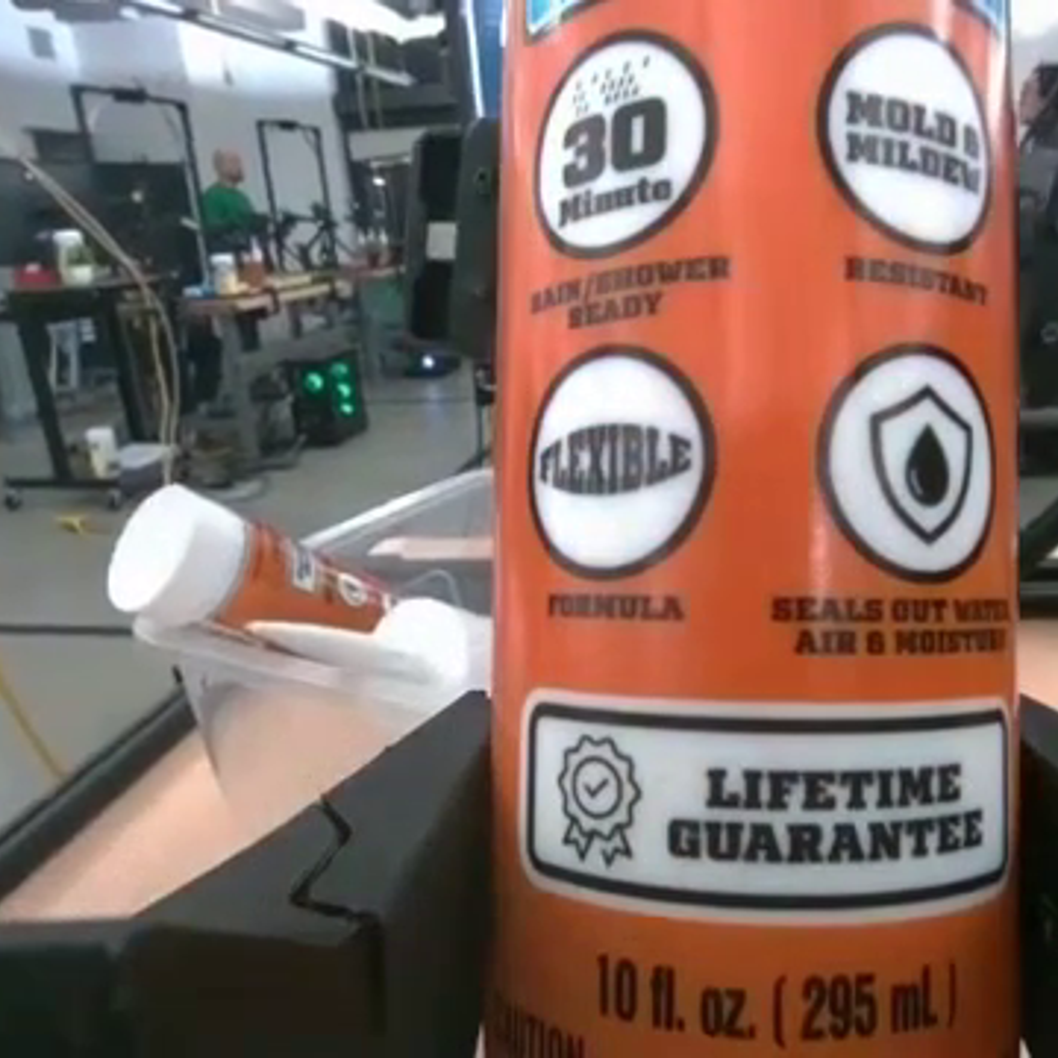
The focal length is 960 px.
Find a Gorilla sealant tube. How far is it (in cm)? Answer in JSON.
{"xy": [759, 427], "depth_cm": 7.1}
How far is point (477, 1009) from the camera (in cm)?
8.4
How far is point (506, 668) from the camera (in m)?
0.082
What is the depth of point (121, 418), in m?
4.331
